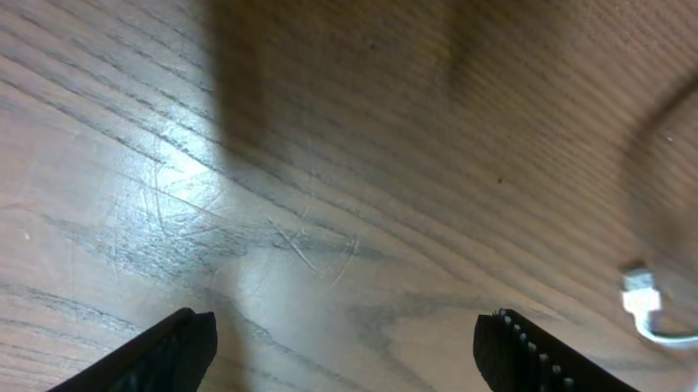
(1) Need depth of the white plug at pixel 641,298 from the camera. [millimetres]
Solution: Roughly 207 millimetres.
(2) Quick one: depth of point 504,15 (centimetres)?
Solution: It's about 13.3 centimetres away.
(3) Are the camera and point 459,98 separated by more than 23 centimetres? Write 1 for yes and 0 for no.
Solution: 0
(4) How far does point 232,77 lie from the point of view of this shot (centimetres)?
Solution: I'd say 12.8 centimetres.
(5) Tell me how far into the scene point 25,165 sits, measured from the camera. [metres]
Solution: It's roughly 0.129 metres from the lens.
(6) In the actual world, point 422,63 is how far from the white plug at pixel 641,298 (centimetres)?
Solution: It comes to 17.9 centimetres.
